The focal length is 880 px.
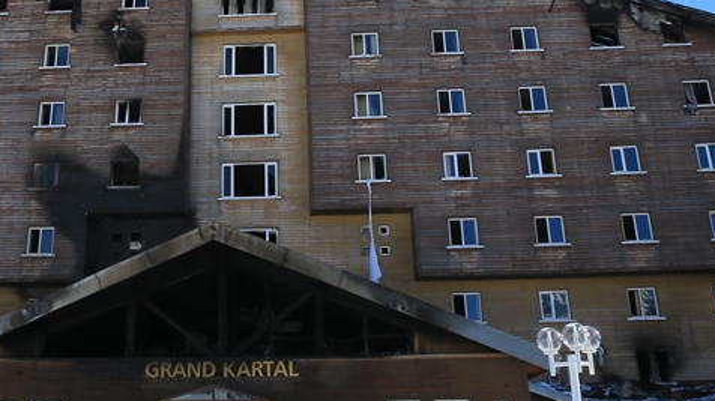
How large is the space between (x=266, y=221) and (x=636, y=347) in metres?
17.9

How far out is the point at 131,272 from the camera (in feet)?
78.3

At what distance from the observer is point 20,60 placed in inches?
1783

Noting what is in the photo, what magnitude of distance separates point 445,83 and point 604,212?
9.93 metres

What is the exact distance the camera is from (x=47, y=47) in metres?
45.6

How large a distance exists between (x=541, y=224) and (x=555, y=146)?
410cm

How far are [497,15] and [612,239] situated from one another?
42.5 ft

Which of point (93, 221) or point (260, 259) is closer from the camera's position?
point (260, 259)

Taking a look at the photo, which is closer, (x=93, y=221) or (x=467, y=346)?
(x=467, y=346)

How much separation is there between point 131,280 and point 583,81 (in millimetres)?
29397

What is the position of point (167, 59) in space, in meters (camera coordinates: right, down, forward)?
(-9.98, -7.42, 45.24)

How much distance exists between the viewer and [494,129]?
1779 inches

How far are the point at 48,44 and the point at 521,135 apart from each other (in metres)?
25.3

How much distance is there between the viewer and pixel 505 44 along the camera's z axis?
46735 millimetres

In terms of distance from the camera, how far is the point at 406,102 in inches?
1785

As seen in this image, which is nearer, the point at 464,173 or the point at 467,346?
the point at 467,346

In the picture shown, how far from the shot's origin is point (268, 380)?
2500 cm

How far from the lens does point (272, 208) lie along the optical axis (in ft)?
143

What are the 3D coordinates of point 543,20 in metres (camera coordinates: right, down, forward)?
(9.71, -9.54, 47.29)

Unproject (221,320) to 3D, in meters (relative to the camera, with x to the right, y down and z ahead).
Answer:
(-3.87, 3.40, 25.00)

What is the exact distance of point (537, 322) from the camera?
42730 mm
